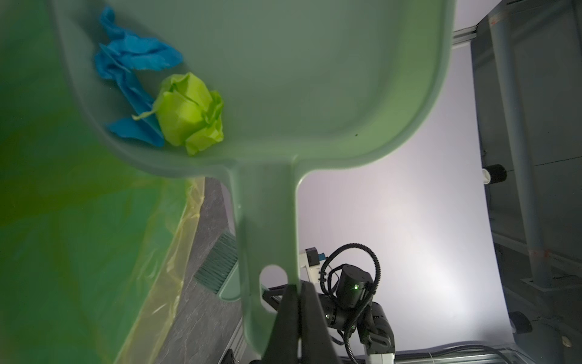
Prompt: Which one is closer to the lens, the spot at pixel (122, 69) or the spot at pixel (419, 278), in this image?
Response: spot at pixel (122, 69)

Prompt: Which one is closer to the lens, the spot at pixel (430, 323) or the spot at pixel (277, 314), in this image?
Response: spot at pixel (277, 314)

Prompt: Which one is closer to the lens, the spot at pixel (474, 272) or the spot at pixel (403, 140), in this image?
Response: spot at pixel (403, 140)

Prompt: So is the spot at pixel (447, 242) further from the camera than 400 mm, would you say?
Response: Yes

